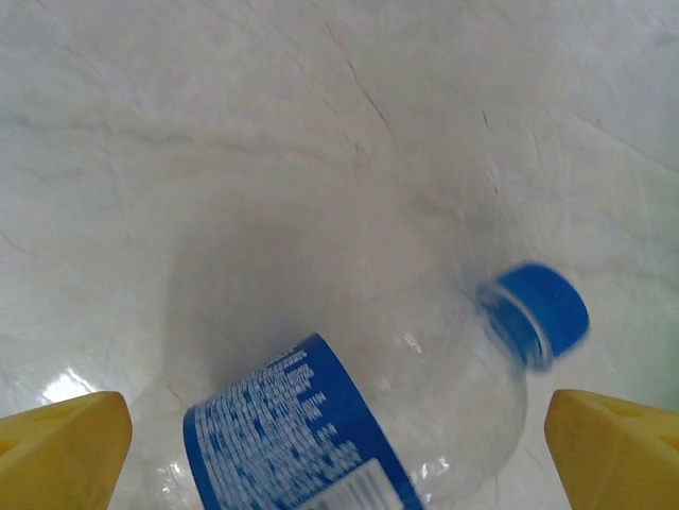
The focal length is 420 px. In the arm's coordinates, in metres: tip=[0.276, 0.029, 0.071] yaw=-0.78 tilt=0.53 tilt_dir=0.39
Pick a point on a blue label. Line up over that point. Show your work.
Blue label: at (291, 438)
Spot straight below the gripper: (336, 414)
Error right in the image: about -0.011 m
Error up in the image: about -0.005 m
Image right, in the arm's axes = (cos(yaw), sin(yaw)) = (cos(-0.78), sin(-0.78)) = (0.711, -0.703)
Image up, in the arm's axes = (-sin(yaw), cos(yaw)) = (0.703, 0.711)
Move = error right * image right + error up * image up = -0.011 * (0.711, -0.703) + (-0.005) * (0.703, 0.711) = (-0.011, 0.004) m
Target = tip + move = (0.276, 0.029) + (-0.011, 0.004) = (0.265, 0.033) m
Length of the move = sqrt((-0.011)^2 + 0.004^2) = 0.012 m
Lined up before the move (within 0.02 m)? 0.012 < 0.02, so yes
